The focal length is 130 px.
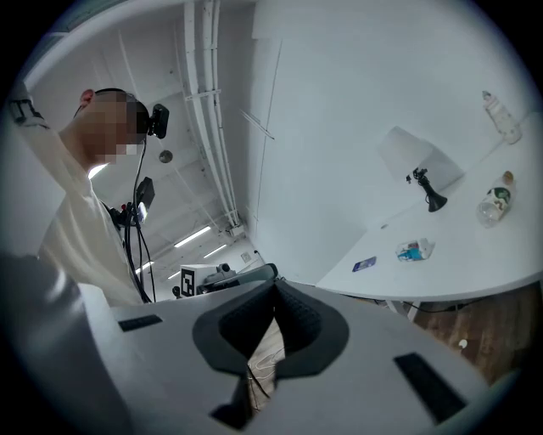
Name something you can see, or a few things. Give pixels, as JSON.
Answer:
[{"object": "wrapper", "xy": [415, 250]}]

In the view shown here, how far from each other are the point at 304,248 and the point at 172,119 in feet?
11.266

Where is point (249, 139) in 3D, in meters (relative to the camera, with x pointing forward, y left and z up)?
(1.759, 0.351, 1.211)

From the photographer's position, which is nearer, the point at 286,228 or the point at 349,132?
the point at 349,132

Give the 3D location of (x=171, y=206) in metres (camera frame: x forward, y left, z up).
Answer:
(3.227, 3.007, 0.361)

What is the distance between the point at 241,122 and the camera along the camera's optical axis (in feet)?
5.515

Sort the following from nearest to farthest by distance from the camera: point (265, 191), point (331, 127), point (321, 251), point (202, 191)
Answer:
1. point (331, 127)
2. point (321, 251)
3. point (265, 191)
4. point (202, 191)

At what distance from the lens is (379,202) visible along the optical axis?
703 mm

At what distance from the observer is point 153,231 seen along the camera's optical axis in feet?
10.773

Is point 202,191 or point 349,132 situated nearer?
point 349,132

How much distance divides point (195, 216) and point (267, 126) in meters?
4.060

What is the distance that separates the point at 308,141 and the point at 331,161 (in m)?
0.272

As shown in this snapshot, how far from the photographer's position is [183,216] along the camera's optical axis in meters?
3.793

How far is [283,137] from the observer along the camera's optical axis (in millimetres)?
1181

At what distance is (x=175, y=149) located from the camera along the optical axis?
2193 mm

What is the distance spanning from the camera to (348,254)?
763 mm

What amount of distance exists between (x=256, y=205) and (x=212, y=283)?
111.87 inches

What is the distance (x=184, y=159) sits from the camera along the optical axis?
8.224 ft
